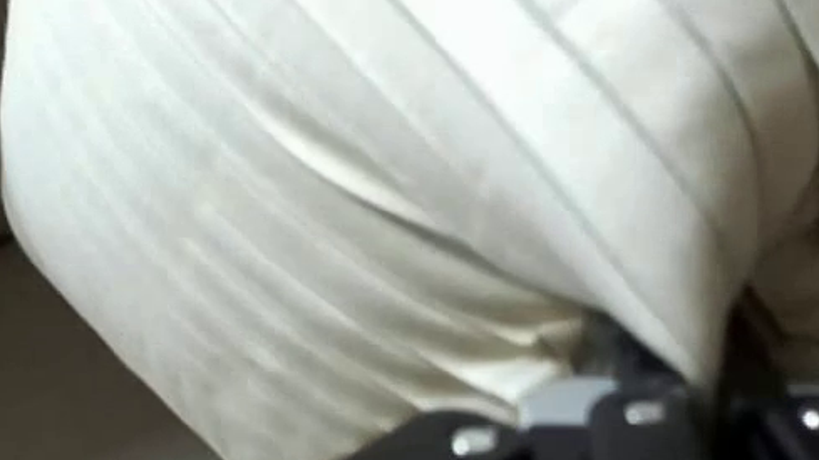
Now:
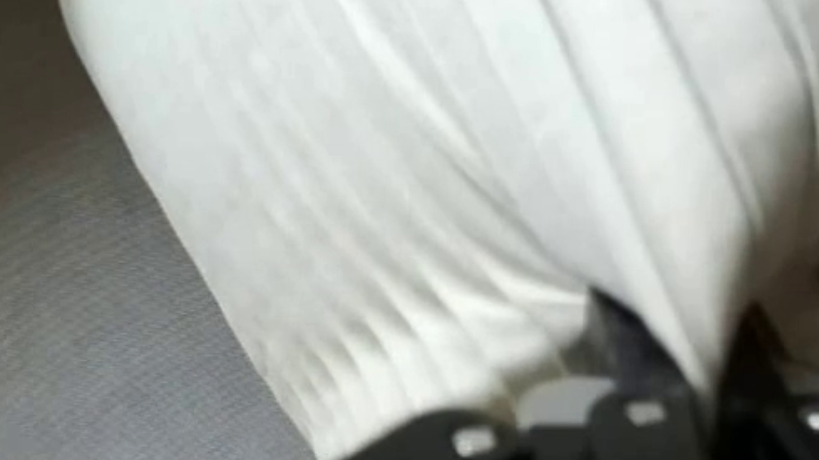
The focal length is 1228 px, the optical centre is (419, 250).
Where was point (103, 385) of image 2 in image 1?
out of view
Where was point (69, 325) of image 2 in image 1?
out of view
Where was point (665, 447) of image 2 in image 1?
on the gripper
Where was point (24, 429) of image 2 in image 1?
out of view
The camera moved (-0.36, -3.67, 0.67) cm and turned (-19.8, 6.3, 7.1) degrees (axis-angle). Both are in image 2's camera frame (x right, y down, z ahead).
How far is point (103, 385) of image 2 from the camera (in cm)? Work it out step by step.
In image 1: out of view, so can't triangulate
Depth ~ 42.0 cm
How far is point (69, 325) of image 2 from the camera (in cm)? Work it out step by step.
In image 1: out of view, so can't triangulate
Depth ~ 42.4 cm
